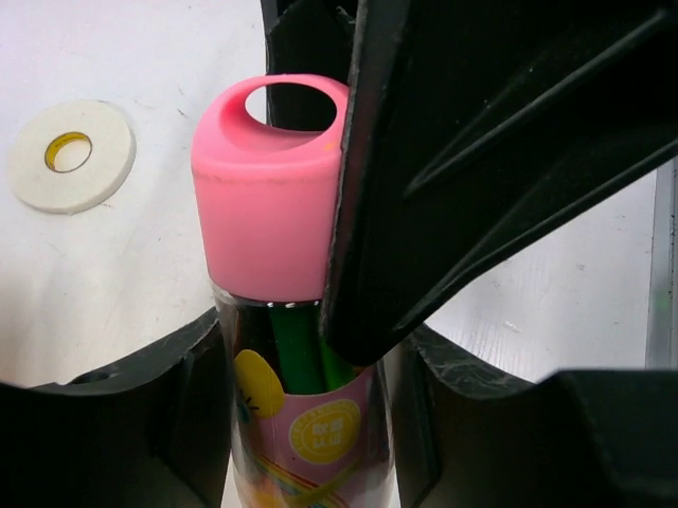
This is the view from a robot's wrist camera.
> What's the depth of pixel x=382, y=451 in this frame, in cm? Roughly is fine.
Roughly 12 centimetres
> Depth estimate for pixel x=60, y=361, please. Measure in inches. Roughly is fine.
Roughly 12 inches
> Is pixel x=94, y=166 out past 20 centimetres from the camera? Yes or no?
Yes
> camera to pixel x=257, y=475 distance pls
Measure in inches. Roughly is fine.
Roughly 4 inches
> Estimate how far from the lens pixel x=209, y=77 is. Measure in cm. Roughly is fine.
Roughly 39 centimetres
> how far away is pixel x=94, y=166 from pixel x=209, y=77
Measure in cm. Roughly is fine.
Roughly 13 centimetres
